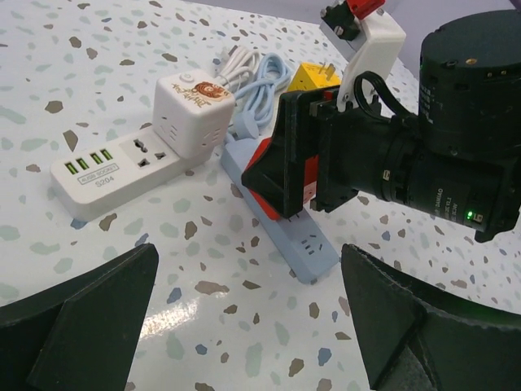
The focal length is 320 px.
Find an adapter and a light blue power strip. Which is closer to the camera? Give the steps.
Adapter: at (194, 106), depth: about 27.1 cm
Light blue power strip: at (297, 236), depth: about 32.4 cm
Depths: 27.1 < 32.4
Answer: adapter
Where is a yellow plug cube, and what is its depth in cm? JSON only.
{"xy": [312, 76], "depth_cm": 44.6}
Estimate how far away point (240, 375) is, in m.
0.258
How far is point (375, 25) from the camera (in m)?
0.209
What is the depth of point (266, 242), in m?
0.339
